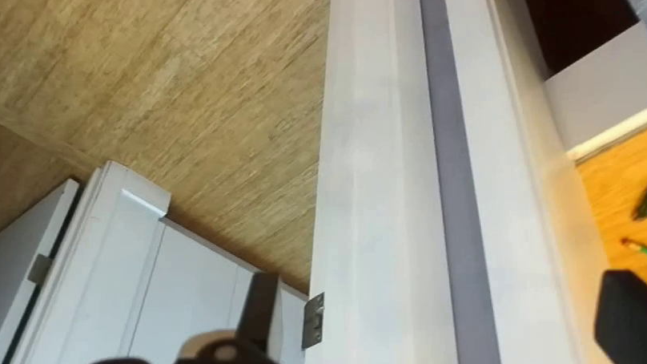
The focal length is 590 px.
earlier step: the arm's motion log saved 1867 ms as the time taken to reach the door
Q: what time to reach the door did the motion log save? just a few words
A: 1867 ms
Q: Can you see whether the hinge at (312, 321) or the point at (621, 192) is farther from the camera? Return JSON.
A: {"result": "point at (621, 192)"}
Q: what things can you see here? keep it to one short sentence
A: white door or cabinet frames with metal fittings, a brown wood-grain panel, an orange-toned wooden floor, and dark gripper parts at the edges.
Q: Estimate the true distance between the point at (349, 121) and the point at (400, 301). (Unit: mm) Return JSON.
A: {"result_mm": 306}
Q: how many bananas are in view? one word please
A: zero
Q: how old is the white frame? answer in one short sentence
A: i can't tell its age from a photo.
